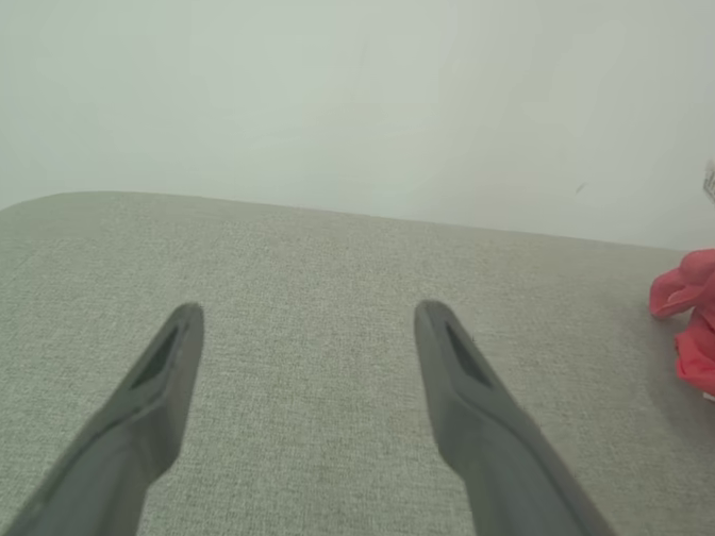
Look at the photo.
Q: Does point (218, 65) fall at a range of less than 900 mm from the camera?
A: Yes.
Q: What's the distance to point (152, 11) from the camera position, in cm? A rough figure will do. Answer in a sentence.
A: From the viewpoint of this photo, point (152, 11) is 55 cm away.
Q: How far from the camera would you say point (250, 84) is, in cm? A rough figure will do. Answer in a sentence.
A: Relative to the camera, point (250, 84) sits at a depth of 59 cm.
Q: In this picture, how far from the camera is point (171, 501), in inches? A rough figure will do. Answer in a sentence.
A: The z-distance from the camera to point (171, 501) is 8 in.
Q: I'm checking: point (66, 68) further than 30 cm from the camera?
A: Yes.
